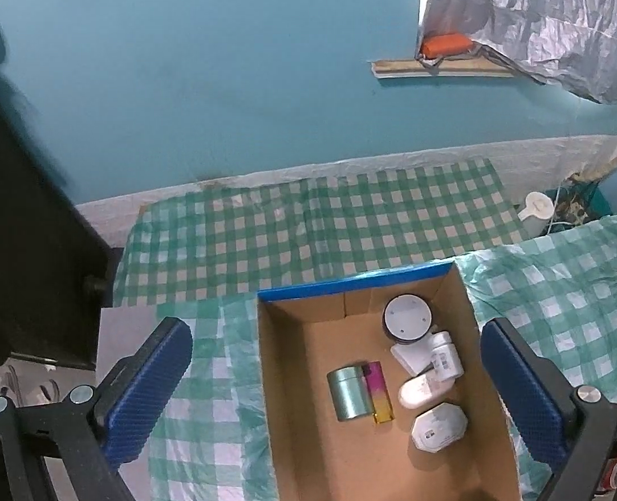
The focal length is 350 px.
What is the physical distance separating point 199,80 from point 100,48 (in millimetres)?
266

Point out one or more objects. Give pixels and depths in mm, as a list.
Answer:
- round white-lidded jar [408, 317]: 404 mm
- open cardboard box [382, 478]: 354 mm
- white tube [422, 391]: 382 mm
- pink-and-yellow stick [378, 392]: 404 mm
- white bottle [445, 355]: 370 mm
- checked desk [200, 472]: 375 mm

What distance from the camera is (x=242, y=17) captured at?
605 millimetres

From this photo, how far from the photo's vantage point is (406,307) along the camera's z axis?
1.348 ft

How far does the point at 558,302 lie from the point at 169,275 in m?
0.922

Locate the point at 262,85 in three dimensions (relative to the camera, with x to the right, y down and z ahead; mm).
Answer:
(-116, -388, 760)

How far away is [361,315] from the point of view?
0.469 m

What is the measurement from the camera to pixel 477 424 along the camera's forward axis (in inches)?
13.47

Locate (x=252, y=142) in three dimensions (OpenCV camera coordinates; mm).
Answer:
(-154, -290, 915)

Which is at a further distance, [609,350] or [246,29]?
[246,29]

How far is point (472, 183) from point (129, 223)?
3.804 feet

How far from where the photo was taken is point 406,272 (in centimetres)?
37.2

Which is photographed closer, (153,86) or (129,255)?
(153,86)

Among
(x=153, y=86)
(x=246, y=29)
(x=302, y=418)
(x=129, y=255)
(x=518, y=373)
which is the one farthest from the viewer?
(x=129, y=255)

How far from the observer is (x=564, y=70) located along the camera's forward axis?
2.087 feet

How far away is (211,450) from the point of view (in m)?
0.391

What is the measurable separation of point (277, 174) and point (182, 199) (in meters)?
0.311

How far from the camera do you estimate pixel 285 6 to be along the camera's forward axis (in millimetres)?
593
